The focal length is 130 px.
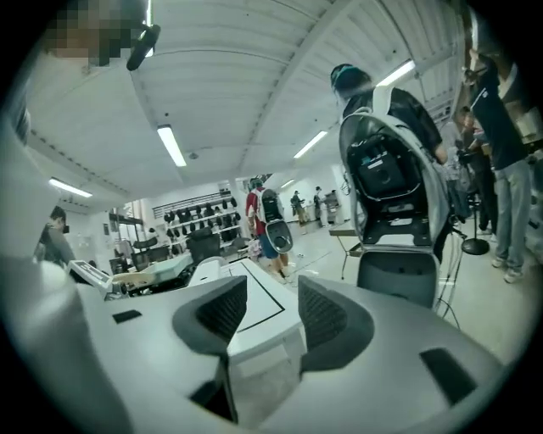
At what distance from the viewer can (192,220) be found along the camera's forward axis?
9.703 ft

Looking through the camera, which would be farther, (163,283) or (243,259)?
(243,259)

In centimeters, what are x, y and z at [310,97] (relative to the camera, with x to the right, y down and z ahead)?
(74.2, -214.9, 180.8)

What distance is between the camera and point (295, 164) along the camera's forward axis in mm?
4695

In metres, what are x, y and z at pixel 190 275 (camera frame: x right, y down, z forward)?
(-0.287, 0.219, 0.391)

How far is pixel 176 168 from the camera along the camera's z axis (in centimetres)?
262.0

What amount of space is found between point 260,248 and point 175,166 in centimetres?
277.9

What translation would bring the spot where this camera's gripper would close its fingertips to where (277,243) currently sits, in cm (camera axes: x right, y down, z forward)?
(8.9, 31.0, 148.0)

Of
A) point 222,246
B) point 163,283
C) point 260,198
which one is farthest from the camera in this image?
point 222,246

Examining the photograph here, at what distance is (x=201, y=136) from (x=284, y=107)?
1.70 meters

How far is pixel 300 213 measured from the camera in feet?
15.01

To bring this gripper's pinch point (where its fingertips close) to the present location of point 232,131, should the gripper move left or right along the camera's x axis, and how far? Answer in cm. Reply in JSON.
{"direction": "left", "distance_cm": 76.8}

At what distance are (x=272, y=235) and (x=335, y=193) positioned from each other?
144.15 inches

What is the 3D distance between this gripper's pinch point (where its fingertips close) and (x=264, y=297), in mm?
265

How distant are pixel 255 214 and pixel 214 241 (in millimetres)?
747

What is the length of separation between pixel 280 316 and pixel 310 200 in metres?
4.82

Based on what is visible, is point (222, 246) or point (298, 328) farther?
point (222, 246)

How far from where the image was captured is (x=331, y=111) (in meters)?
2.23

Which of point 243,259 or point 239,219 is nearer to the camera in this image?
point 243,259

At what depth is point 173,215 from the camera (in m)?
2.82

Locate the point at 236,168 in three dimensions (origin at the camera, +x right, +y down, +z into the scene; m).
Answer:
(-1.115, -1.526, 3.980)

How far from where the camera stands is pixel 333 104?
202.1 centimetres

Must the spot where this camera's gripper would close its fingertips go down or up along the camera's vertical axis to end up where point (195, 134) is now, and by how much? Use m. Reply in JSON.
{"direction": "up", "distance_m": 1.588}

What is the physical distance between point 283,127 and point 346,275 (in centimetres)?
307.7

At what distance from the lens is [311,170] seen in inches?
182.72

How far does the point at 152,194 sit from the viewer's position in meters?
3.04

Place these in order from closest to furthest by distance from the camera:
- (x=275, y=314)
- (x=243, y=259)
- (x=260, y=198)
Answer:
(x=275, y=314)
(x=243, y=259)
(x=260, y=198)
